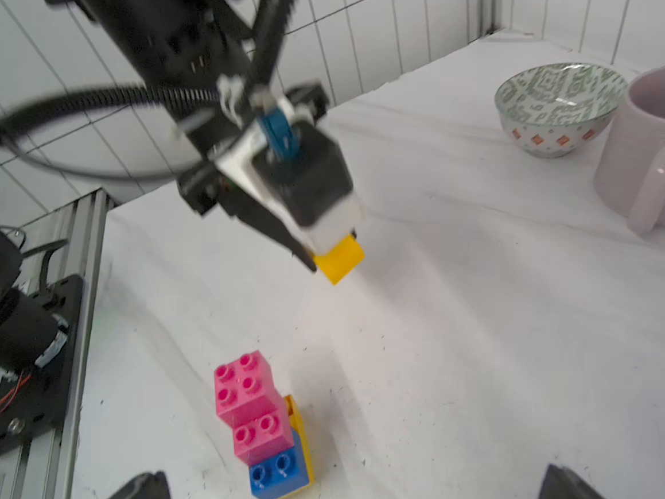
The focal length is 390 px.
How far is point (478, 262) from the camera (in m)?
0.355
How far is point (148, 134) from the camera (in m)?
0.613
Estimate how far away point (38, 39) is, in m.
0.509
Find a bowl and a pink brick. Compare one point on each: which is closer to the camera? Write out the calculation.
Bowl: at (559, 100), depth ≈ 42.9 cm
Pink brick: at (246, 395), depth ≈ 23.5 cm
Depths: 23.5 < 42.9
Closer to the camera: pink brick
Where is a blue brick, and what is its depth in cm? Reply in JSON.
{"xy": [276, 476], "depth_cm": 23.9}
